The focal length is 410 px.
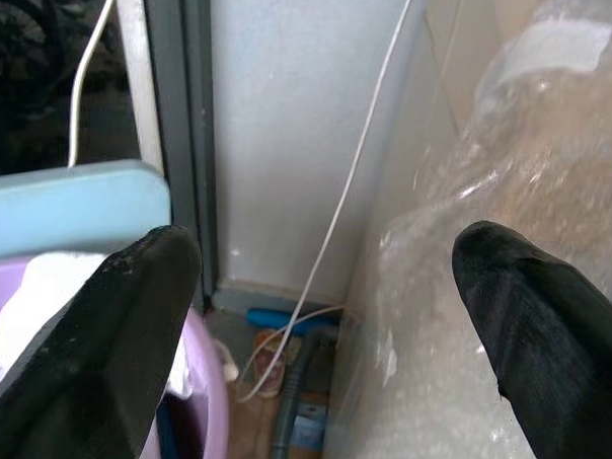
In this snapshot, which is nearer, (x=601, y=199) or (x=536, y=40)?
(x=601, y=199)

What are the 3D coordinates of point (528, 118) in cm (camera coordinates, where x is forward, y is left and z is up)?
(16.2, -8.9, 4.4)

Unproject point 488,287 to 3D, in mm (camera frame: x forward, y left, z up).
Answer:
(85, -38, -12)

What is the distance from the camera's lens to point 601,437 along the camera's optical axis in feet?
0.191

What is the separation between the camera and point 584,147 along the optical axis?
0.468 ft

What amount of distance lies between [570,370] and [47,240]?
435 mm

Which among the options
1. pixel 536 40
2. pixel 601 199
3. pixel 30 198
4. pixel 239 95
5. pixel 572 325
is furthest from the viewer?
pixel 239 95

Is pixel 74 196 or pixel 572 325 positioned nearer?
pixel 572 325

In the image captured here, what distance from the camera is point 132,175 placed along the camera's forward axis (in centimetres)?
40.0

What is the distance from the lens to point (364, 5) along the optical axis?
0.616 metres

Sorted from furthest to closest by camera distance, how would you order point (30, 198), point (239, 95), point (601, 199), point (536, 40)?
1. point (239, 95)
2. point (30, 198)
3. point (536, 40)
4. point (601, 199)

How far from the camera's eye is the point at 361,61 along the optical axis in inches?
26.51

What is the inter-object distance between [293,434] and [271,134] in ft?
1.985

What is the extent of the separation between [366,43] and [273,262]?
1.731ft

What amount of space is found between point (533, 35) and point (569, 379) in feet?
0.577

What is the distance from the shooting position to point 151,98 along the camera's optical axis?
2.387 ft

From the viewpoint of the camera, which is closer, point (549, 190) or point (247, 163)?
point (549, 190)

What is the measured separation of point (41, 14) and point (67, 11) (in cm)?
6.4

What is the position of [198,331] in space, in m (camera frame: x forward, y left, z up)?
(0.337, 0.088, -0.084)

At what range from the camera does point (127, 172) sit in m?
0.397

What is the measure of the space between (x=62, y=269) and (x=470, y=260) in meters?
0.380

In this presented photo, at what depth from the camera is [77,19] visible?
3.145ft

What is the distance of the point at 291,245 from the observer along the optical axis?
3.062 feet
